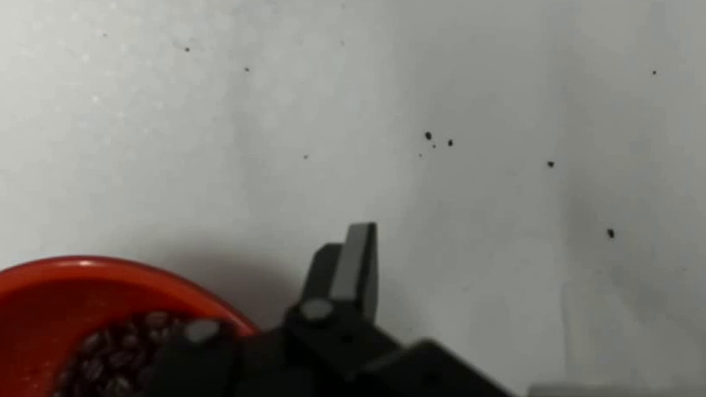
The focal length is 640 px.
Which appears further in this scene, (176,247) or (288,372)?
(176,247)

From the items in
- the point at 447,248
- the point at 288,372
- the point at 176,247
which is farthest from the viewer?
the point at 176,247

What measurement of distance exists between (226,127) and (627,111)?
0.153 m

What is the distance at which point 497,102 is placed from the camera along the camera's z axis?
233 millimetres

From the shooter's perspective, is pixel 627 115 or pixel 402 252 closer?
pixel 627 115

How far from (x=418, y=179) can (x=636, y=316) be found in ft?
0.320

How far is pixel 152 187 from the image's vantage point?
0.879 feet

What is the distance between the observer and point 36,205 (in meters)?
0.280

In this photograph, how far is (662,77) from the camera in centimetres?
21.9

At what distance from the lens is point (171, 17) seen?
256mm

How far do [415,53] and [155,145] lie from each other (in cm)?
11.0

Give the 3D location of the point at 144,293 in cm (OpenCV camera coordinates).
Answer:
(-8.0, 3.7, 25.9)

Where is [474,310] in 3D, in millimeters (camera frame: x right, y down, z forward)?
(47, 44, 246)

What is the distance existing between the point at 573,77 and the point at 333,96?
90mm

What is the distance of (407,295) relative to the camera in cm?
25.1

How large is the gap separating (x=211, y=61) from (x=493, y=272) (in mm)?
136

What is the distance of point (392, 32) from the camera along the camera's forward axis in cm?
23.8

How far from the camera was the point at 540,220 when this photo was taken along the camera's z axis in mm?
235

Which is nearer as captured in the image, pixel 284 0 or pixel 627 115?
pixel 627 115

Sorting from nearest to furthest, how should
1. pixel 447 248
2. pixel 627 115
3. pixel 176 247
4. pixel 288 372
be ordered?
pixel 288 372 < pixel 627 115 < pixel 447 248 < pixel 176 247

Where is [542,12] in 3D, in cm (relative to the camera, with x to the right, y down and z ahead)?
(6.9, -6.8, 22.5)

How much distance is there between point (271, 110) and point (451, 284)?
9.7 cm

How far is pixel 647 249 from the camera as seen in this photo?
0.228 metres
